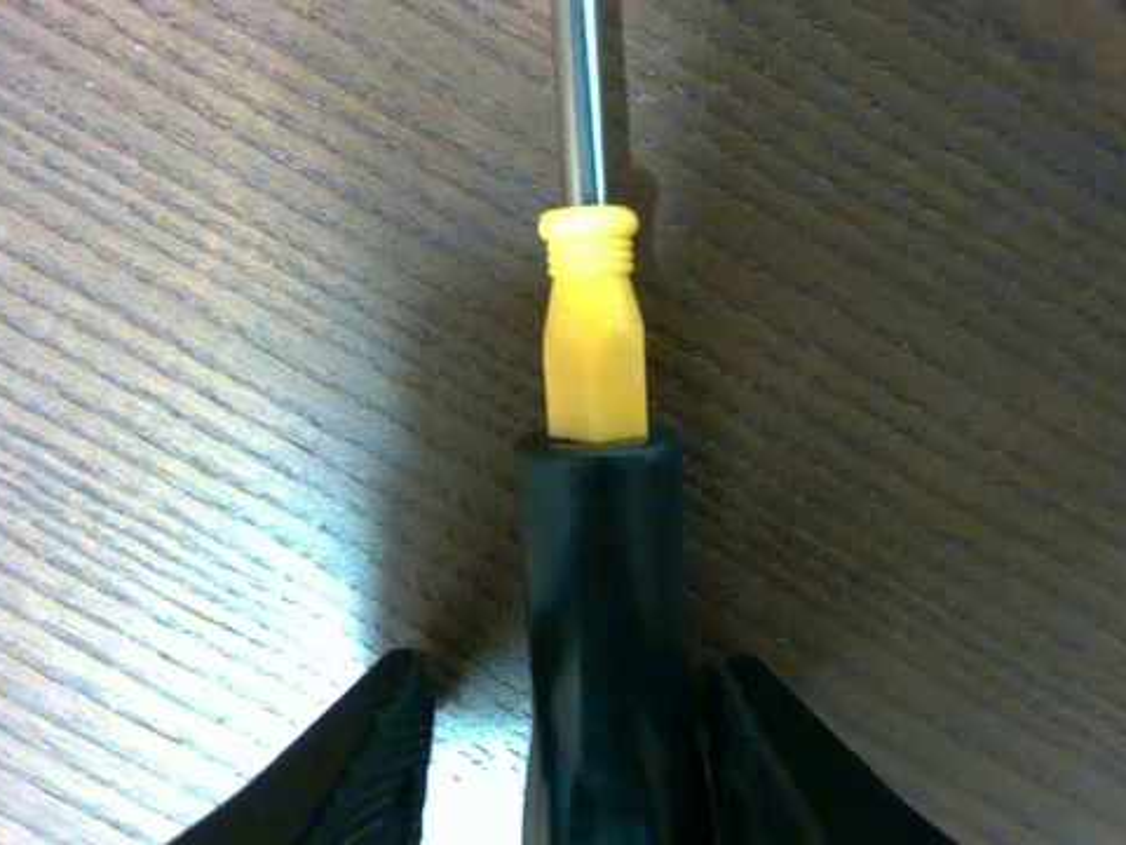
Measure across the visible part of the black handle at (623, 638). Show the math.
Actual span: about 1.6 cm
Edges: (532, 640), (684, 637)
Span in pixels = sqrt((684 - 532)^2 + (640 - 637)^2) = 152 px
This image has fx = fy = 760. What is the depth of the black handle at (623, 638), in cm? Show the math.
Depth = focal length * actual span / span in pixels = 760 * 1.6 / 152 = 8.0 cm
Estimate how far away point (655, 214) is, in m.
0.09
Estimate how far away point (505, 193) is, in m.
0.09
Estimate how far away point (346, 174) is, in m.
0.09
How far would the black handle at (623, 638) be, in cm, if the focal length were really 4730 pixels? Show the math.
Depth = focal length * actual span / span in pixels = 4730 * 1.6 / 152 = 49.8 cm
